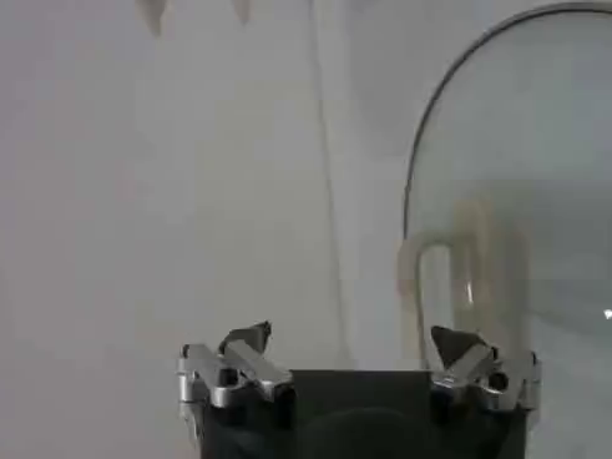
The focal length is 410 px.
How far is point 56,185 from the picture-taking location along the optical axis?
556 millimetres

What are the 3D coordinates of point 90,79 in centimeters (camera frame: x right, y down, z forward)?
(-27.8, -19.4, 54.7)

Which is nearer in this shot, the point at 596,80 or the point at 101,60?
the point at 596,80

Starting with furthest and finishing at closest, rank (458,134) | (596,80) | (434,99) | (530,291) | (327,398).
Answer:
1. (434,99)
2. (458,134)
3. (530,291)
4. (596,80)
5. (327,398)

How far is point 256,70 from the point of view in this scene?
587 millimetres

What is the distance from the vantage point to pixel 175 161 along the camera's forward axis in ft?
1.912

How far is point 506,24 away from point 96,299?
0.585m

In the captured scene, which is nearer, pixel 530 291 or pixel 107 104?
pixel 530 291

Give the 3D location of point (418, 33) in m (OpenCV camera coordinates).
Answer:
(0.082, -0.142, 0.292)

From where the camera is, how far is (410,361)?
40.1 cm

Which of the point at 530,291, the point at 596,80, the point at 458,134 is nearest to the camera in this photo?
the point at 596,80

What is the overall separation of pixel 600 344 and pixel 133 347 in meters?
0.587

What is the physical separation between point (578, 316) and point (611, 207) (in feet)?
0.174

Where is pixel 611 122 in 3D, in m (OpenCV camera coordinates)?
(0.118, -0.041, 0.150)

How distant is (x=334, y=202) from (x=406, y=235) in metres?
0.273

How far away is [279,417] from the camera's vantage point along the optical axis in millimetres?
116

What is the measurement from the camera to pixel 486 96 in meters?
0.221

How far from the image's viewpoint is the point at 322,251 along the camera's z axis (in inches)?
25.22

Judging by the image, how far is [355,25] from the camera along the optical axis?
1.365 feet

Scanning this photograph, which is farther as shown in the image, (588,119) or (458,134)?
(458,134)

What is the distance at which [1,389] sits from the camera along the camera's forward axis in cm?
57.8

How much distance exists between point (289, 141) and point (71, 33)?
0.306m

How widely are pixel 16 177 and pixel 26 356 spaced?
0.240 m
